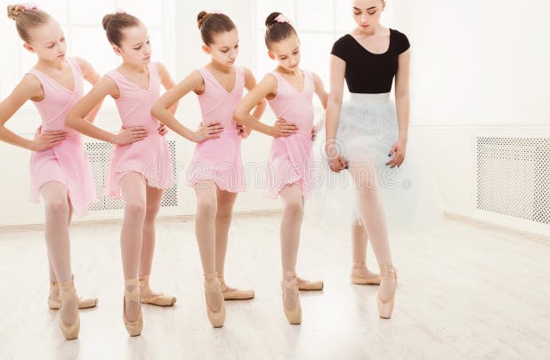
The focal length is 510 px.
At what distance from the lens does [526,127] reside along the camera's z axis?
3.10 metres

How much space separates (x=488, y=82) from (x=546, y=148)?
2.43ft

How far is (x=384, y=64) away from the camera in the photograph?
1908 mm

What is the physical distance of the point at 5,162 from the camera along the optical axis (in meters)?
3.64

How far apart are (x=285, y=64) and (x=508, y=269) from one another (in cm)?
150

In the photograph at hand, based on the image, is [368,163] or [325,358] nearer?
[325,358]

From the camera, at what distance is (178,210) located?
3.99 m

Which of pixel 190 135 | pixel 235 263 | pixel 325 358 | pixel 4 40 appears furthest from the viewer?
pixel 4 40

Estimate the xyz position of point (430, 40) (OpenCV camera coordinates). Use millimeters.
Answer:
(1280, -1152, 4201)

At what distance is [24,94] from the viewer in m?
1.77

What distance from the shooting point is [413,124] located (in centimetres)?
439

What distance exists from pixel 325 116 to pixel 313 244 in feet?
3.96

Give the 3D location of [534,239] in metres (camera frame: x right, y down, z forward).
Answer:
(1.54, 0.35, 3.07)

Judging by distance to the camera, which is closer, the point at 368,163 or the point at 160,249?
the point at 368,163

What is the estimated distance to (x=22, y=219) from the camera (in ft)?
12.2

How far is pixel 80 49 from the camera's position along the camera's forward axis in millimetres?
3981

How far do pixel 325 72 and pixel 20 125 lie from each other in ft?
8.29

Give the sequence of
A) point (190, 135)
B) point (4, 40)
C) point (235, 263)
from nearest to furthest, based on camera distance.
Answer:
point (190, 135)
point (235, 263)
point (4, 40)

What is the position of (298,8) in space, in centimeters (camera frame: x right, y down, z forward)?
(20, -147, 437)

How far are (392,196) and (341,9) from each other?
2.94 meters

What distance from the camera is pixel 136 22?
5.92 ft

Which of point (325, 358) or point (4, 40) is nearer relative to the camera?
point (325, 358)

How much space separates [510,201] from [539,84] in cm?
76
